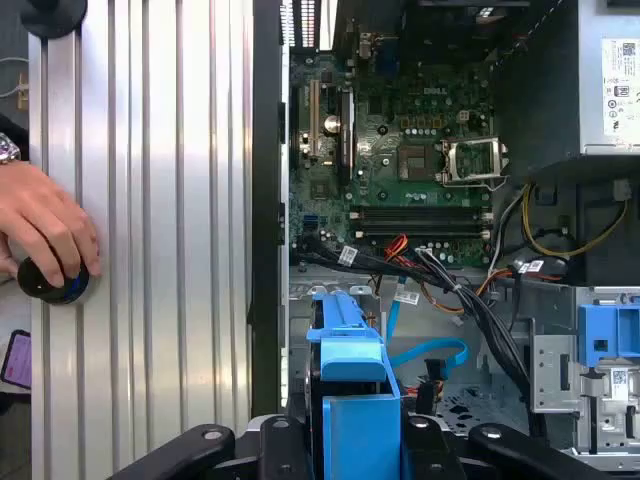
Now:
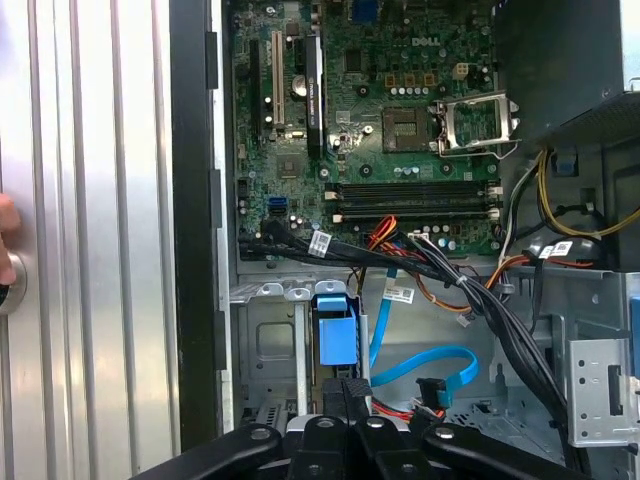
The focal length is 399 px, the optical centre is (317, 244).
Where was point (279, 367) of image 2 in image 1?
[304, 353]
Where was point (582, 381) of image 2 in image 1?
[541, 365]
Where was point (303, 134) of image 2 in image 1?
[332, 164]
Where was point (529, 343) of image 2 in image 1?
[508, 339]
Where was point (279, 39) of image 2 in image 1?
[316, 86]
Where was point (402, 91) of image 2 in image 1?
[414, 131]
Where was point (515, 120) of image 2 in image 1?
[505, 159]
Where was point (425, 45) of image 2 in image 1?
[434, 94]
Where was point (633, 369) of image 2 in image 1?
[578, 357]
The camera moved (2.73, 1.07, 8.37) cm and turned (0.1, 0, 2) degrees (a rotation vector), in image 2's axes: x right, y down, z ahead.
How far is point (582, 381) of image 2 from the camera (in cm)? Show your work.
In image 1: (541, 365)
Lens distortion: small
With the camera's turn undone = (541, 365) rotated by (-0.1, 0, -2) degrees = (545, 358)
Shift in x = 545 - 582 = -37 px
Pixels from centre = 545 - 317 = 228 px
Depth = (focal length * move right - pixels from centre * move ahead) / shift = (399 * 2.73 - 228 * 8.37) / (-37) = (1089.27 - 1908.36) / (-37) = -819.09 / (-37) = 22.1 cm
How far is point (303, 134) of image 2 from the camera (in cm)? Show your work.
In image 1: (332, 164)
Lens distortion: small
With the camera's turn undone = (332, 164) rotated by (-0.1, 0, -2) degrees = (329, 164)
Shift in y = 164 - 134 = 30 px
Pixels from centre = 164 - 244 = -80 px
Depth = (focal length * move down - pixels from centre * move ahead) / shift = (399 * 1.07 - (-80) * 8.37) / 30 = (426.93 - (-669.6)) / 30 = 1096.53 / 30 = 36.6 cm
